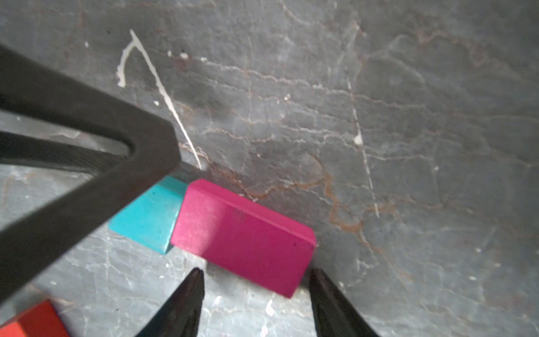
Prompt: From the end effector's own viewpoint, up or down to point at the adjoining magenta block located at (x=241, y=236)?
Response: In the picture, up.

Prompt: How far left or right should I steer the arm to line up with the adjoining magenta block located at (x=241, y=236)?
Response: Best guess: 0.009 m to the left.

